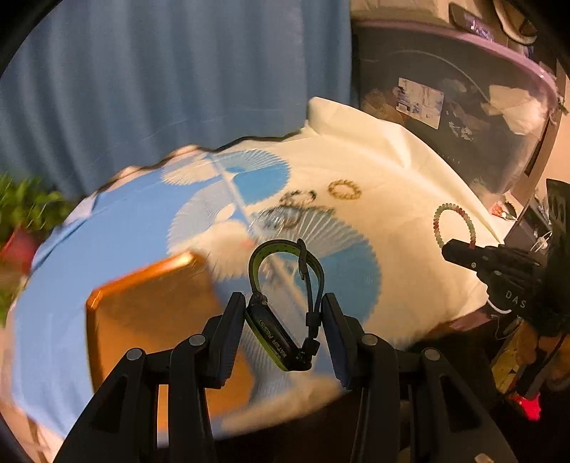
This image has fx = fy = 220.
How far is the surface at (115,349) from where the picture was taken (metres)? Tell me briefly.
Roughly 0.225 m.
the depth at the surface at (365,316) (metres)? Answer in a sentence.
That's 0.265 m.
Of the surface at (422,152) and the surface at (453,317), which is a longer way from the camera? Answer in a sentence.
The farther one is the surface at (422,152).
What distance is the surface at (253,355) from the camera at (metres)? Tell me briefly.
Looks like 0.236 m.
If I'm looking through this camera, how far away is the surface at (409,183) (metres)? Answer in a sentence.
The surface at (409,183) sits about 0.468 m away.
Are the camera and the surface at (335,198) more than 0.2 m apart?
yes
